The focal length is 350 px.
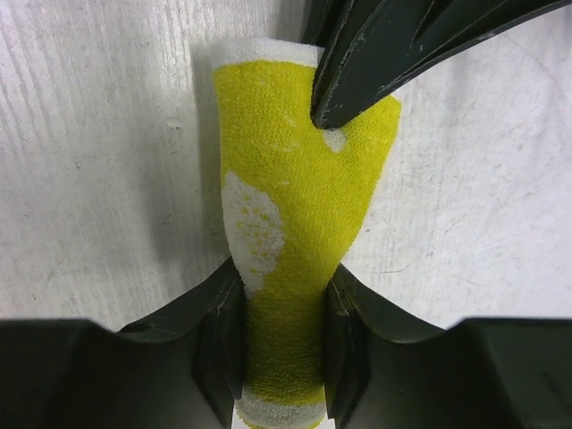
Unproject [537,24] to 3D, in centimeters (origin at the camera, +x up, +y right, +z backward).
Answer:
(9.3, 12.4, -17.1)

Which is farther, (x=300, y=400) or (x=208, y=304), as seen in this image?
(x=300, y=400)

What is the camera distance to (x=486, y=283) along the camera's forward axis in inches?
9.67

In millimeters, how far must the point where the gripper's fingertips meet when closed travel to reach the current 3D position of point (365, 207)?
46

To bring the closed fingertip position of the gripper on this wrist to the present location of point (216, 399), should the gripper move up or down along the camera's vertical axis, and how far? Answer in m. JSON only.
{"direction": "down", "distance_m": 0.020}

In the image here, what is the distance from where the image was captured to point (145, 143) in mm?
123

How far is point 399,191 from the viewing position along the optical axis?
7.06 inches

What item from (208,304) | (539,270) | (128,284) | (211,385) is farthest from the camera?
(539,270)

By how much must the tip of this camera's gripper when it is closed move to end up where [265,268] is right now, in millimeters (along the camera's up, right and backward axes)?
(2, -3, 41)

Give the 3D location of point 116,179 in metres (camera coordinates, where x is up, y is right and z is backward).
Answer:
(0.012, -0.059, -0.124)

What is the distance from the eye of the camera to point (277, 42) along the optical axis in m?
0.10

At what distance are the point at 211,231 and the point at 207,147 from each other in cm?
3.5

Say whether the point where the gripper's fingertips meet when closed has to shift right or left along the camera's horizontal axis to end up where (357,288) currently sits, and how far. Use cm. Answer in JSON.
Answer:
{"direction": "right", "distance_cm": 2.4}

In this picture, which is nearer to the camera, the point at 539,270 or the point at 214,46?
the point at 214,46

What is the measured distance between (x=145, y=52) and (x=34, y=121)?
0.04m

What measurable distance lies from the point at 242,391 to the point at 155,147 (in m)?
0.09

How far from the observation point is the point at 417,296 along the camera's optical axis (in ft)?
0.72

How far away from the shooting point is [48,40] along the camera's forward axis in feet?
0.34

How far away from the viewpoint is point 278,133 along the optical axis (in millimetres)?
102

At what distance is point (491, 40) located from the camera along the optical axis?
164 millimetres

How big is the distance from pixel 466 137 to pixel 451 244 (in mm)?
66

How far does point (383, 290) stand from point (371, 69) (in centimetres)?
14.0

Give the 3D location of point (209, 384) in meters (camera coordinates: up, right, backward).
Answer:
(-0.032, -0.014, -0.065)

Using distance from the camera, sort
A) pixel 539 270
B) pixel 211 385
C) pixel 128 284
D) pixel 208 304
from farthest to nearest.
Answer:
pixel 539 270
pixel 128 284
pixel 208 304
pixel 211 385

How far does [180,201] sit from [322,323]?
0.07 meters

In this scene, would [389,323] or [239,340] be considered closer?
[389,323]

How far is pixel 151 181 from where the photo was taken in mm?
129
